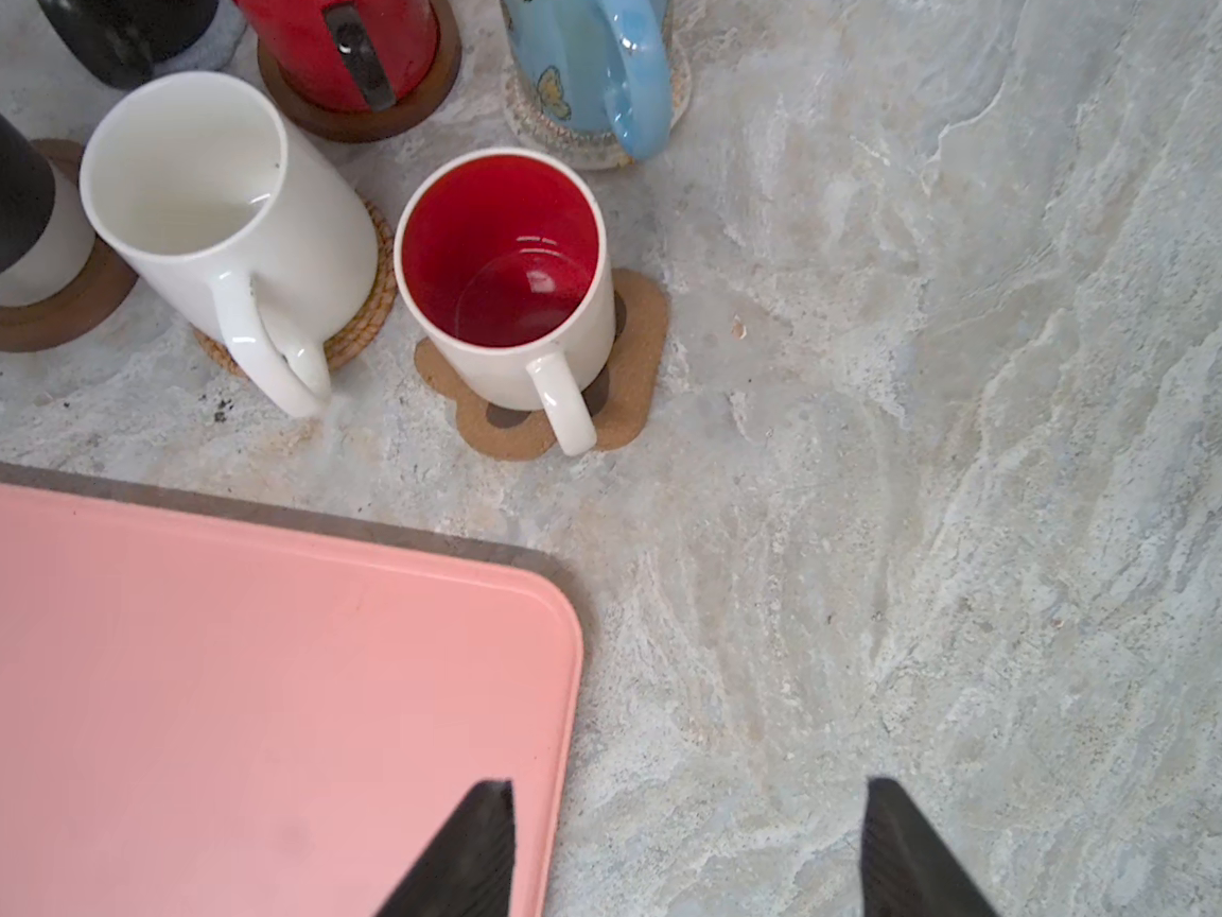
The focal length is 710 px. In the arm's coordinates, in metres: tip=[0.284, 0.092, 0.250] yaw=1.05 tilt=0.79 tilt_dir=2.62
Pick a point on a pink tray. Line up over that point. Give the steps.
Pink tray: at (19, 723)
Where the gripper would land: (660, 719)
Error right in the picture: about -0.282 m
Error up in the picture: about 0.002 m
Picture right, in the arm's axes = (cos(yaw), sin(yaw)) = (cos(1.05), sin(1.05)) = (0.498, 0.867)
Picture up, in the arm's axes = (-sin(yaw), cos(yaw)) = (-0.867, 0.498)
Move = error right * picture right + error up * picture up = -0.282 * (0.498, 0.867) + 0.002 * (-0.867, 0.498) = (-0.142, -0.243) m
New position = tip + move = (0.284, 0.092) + (-0.142, -0.243) = (0.142, -0.151) m
Distance to move = sqrt((-0.142)^2 + (-0.243)^2) = 0.281 m
Lined up before the move (within 0.02 m)? 0.281 >= 0.02, so no
